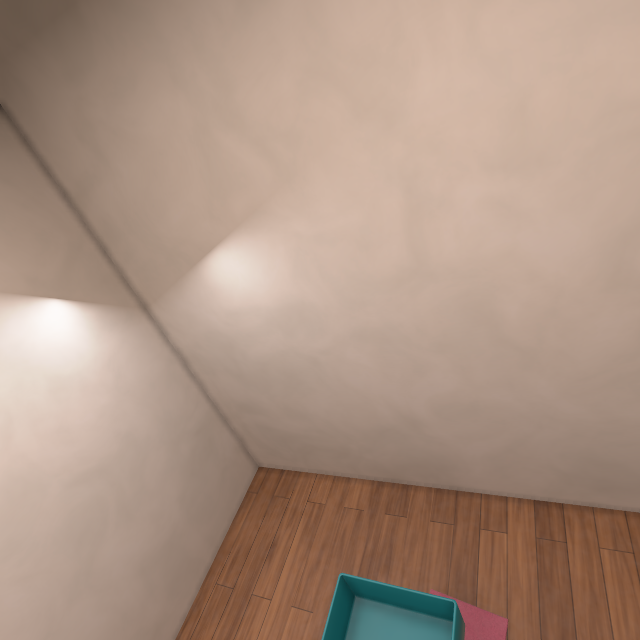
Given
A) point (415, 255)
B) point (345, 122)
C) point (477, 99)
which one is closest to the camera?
point (477, 99)

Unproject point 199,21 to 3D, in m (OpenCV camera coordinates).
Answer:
(-0.356, -0.882, 1.210)

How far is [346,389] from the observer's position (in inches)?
82.10

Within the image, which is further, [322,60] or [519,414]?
[519,414]

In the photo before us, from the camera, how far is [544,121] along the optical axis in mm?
1091

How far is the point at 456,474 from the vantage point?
2245mm

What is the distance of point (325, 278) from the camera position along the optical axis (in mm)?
1671

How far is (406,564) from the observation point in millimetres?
2128

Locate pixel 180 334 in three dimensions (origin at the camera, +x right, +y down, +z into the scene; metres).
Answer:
(-0.767, 0.080, 2.251)

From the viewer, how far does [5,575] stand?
1554 mm

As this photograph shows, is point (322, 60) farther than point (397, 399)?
No

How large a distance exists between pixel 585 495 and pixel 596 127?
1.754 meters

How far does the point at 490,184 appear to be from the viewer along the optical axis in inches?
48.64

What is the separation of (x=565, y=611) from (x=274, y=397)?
1654mm

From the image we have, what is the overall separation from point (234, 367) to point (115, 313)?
66.4 centimetres

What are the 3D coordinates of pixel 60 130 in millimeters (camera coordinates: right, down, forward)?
(-1033, -754, 1630)

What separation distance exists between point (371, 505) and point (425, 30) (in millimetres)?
2321

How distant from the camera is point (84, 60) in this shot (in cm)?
140.7

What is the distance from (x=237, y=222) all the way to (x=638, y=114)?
128.6 centimetres

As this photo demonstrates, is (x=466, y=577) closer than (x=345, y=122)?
No

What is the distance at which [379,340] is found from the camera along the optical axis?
1794 millimetres

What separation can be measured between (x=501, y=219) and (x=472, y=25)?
534mm

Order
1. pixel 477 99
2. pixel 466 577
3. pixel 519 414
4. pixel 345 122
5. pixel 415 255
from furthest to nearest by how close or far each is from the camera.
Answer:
pixel 466 577 → pixel 519 414 → pixel 415 255 → pixel 345 122 → pixel 477 99
